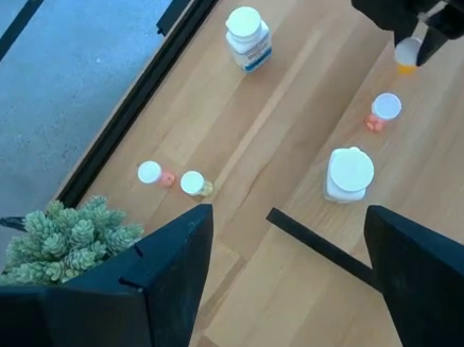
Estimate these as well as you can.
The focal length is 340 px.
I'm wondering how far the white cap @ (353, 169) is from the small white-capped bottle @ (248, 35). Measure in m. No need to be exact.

Roughly 0.20 metres

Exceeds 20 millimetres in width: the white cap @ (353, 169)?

Yes

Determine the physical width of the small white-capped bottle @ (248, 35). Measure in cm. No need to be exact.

Roughly 5 centimetres

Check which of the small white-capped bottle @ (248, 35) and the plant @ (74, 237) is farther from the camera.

The small white-capped bottle

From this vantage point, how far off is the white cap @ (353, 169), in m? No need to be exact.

Roughly 0.31 metres

